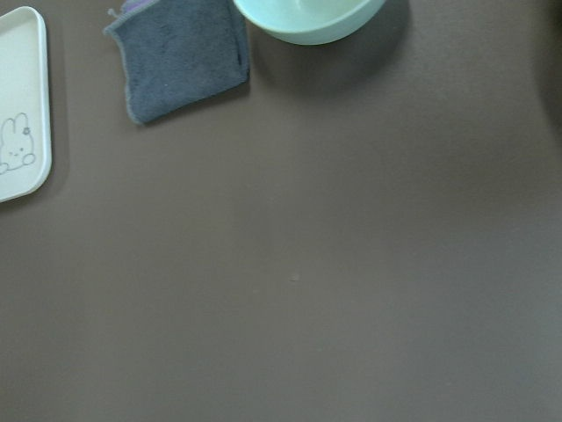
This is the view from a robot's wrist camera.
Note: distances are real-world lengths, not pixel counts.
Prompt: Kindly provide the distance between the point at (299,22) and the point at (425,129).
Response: 139 mm

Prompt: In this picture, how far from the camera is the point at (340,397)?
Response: 293 mm

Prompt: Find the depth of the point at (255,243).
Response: 333 mm

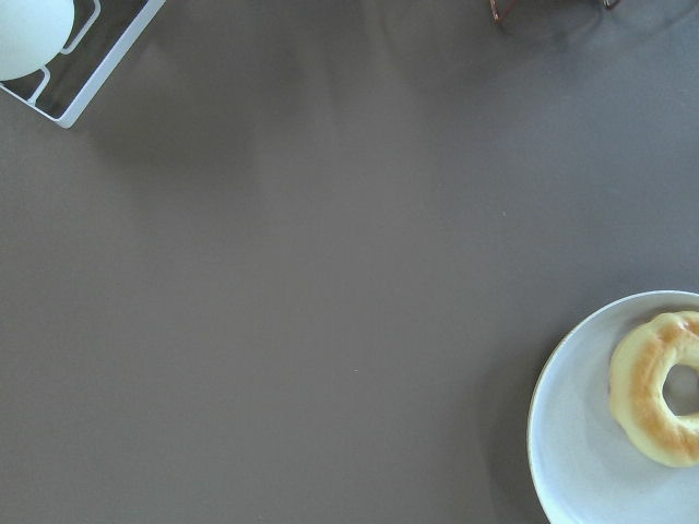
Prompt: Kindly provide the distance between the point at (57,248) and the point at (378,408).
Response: 248 mm

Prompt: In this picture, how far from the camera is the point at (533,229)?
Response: 371 mm

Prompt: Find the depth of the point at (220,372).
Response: 348 mm

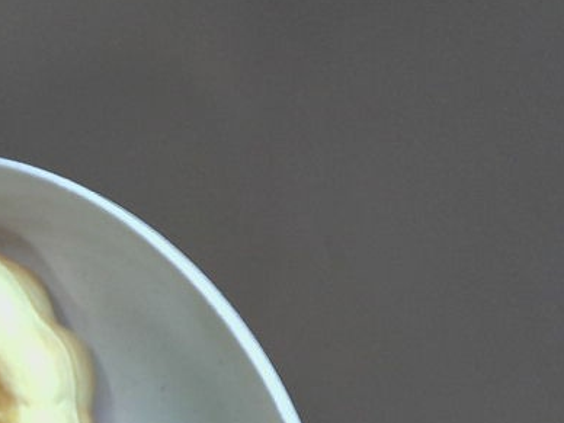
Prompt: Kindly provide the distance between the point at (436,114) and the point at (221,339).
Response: 120 mm

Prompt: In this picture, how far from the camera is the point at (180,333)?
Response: 192 mm

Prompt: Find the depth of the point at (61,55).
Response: 311 mm

